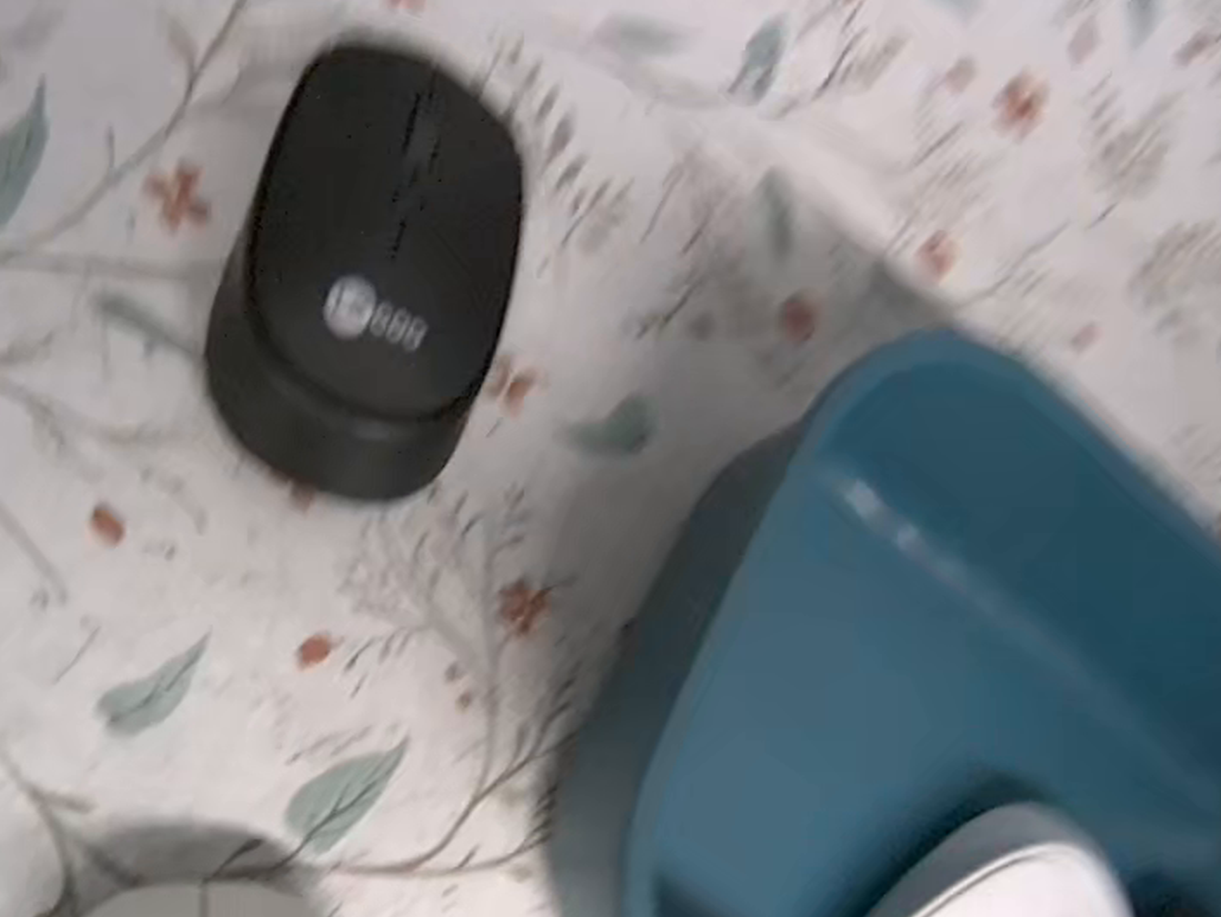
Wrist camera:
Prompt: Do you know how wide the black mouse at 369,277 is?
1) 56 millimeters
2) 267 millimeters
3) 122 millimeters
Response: 1) 56 millimeters

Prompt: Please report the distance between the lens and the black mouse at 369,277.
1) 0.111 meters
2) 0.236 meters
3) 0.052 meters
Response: 2) 0.236 meters

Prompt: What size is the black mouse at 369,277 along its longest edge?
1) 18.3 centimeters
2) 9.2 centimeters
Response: 2) 9.2 centimeters

